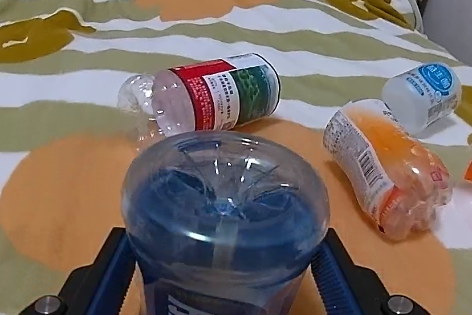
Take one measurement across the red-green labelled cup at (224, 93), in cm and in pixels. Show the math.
Real size ~ 12.6 cm
Edge pixels: (130, 111), (280, 83)
Size in the image = sqrt((280 - 130)**2 + (111 - 83)**2) = 153 px
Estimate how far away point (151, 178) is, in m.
0.109
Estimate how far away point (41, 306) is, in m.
0.071
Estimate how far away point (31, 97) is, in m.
0.308
